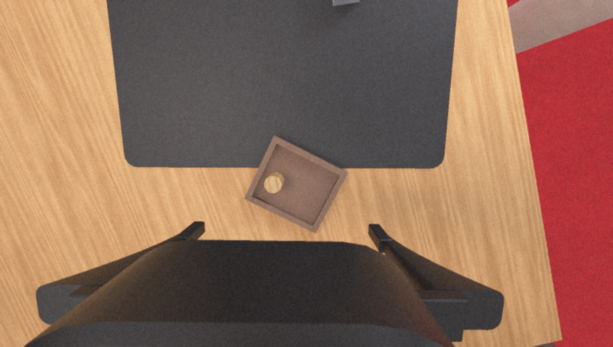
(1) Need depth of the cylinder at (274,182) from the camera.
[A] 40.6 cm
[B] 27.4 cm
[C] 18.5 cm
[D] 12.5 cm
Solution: B
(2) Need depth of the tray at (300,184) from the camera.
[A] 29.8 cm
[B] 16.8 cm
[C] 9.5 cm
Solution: A
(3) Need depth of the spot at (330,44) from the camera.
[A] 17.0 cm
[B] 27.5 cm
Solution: B
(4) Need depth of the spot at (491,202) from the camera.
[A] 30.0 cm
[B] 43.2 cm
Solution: A
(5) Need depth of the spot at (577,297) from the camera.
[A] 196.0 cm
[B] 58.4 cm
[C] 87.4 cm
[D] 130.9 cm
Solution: D
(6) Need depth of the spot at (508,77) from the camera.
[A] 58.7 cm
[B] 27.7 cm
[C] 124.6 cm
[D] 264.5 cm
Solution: B
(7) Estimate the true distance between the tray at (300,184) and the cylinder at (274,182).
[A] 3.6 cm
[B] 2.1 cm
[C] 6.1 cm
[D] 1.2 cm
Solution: A
